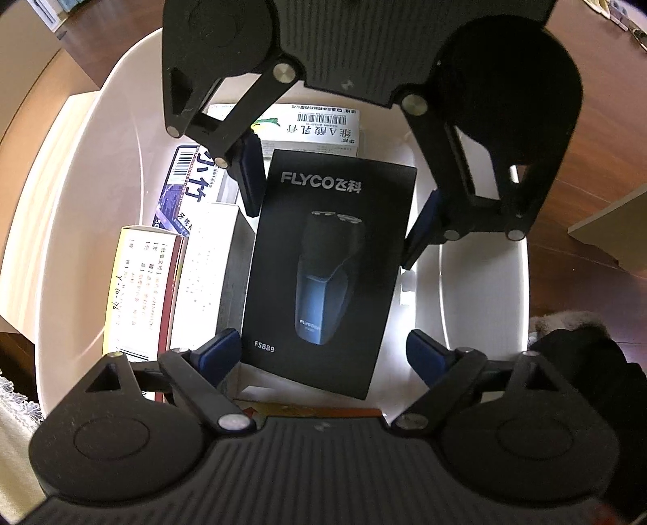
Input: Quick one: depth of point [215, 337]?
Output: About 12.7 cm.
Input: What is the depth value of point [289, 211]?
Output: I'd estimate 13.6 cm.
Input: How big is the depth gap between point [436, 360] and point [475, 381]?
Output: Looks like 2.9 cm.
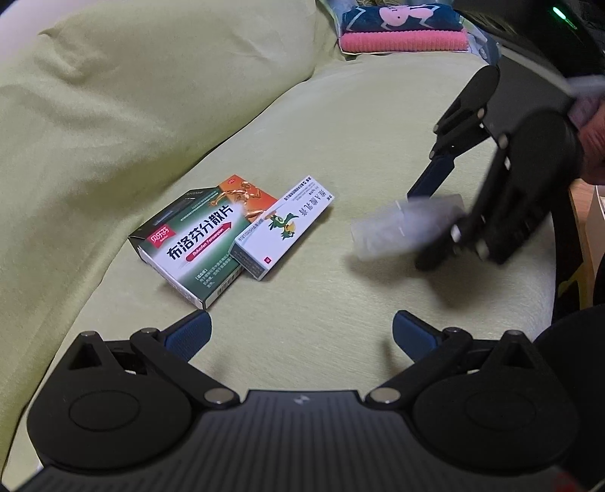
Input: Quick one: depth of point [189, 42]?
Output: About 47.5 cm.
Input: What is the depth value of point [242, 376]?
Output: I'd estimate 18.7 cm.
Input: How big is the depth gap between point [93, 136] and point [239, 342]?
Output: Looks like 15.5 cm.
